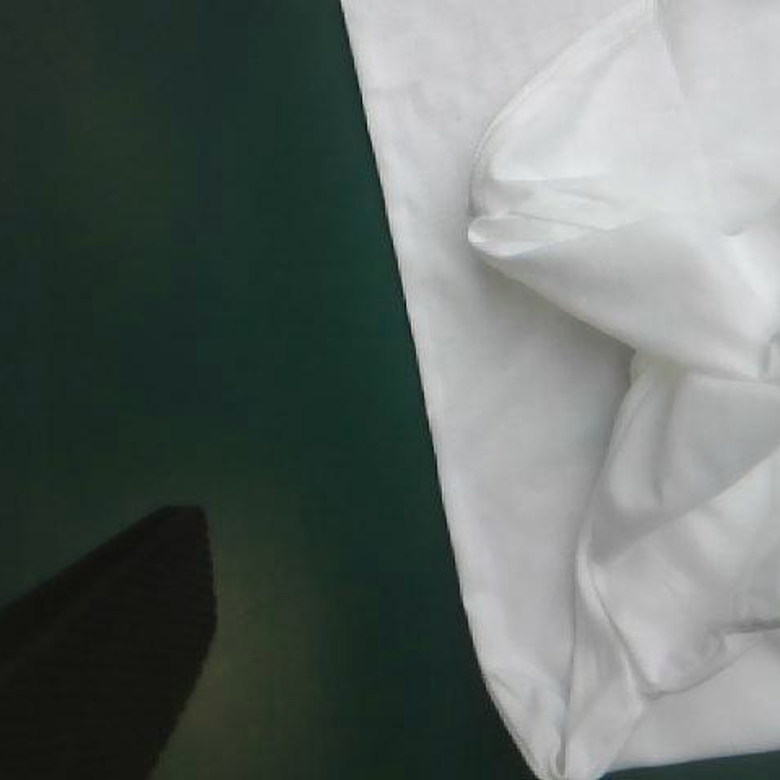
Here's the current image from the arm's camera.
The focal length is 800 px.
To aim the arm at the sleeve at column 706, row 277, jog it 63 millimetres to the right and 5 millimetres up.
